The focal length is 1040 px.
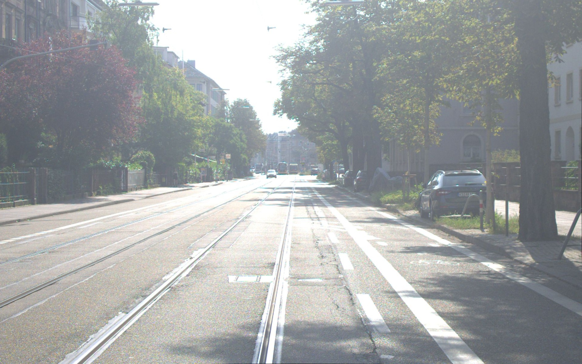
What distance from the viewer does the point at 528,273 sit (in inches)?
651

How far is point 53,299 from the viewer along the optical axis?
13.1 meters

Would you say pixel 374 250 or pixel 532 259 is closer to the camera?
pixel 532 259

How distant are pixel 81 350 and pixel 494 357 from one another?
3627 mm

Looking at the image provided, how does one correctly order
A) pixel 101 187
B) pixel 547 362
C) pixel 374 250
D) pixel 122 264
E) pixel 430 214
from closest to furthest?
pixel 547 362, pixel 122 264, pixel 374 250, pixel 430 214, pixel 101 187

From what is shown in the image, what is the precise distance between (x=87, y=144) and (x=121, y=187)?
10.3m

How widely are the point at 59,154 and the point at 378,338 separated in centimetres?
5571

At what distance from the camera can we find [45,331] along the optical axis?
10.2 metres

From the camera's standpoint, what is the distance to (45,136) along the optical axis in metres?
53.4

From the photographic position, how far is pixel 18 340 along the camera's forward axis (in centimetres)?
977

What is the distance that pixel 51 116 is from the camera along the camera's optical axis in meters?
52.9

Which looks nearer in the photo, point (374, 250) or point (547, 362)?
point (547, 362)

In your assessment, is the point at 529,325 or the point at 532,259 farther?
the point at 532,259

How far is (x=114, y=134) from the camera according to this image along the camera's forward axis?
55037 millimetres

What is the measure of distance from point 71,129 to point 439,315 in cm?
4290

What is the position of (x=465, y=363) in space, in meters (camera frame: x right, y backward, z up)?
(1.49, -8.75, -1.55)

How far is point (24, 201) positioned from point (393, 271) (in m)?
28.6

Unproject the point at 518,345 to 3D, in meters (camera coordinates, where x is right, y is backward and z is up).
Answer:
(2.16, -9.78, -1.57)

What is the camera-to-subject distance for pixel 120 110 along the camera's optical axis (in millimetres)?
53276

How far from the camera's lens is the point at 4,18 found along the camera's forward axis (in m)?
61.0

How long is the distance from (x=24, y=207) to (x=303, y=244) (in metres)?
22.3

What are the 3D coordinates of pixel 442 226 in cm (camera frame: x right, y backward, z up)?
(398, -2695, -124)

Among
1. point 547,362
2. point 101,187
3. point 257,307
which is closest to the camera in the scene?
point 547,362
